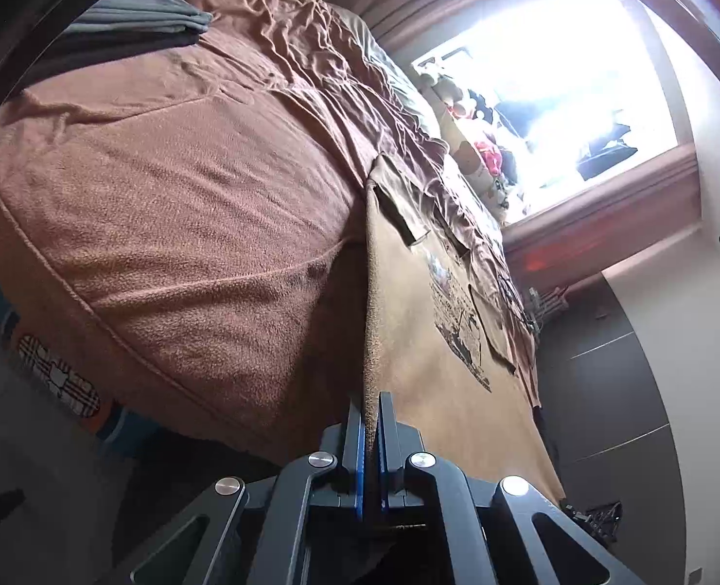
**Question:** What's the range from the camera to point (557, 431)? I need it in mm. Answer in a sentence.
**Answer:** Along the camera's viewing axis, point (557, 431) is 1387 millimetres out.

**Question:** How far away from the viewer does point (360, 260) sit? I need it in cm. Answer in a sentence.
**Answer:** Seen from the camera, point (360, 260) lies at a depth of 29.3 centimetres.

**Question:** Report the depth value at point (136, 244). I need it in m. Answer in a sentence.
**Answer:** Along the camera's viewing axis, point (136, 244) is 0.122 metres out.

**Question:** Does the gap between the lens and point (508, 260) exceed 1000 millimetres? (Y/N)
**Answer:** Y.

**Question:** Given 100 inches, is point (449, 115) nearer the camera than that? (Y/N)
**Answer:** Y.

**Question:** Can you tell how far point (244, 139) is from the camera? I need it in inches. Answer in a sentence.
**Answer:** Seen from the camera, point (244, 139) lies at a depth of 9.6 inches.

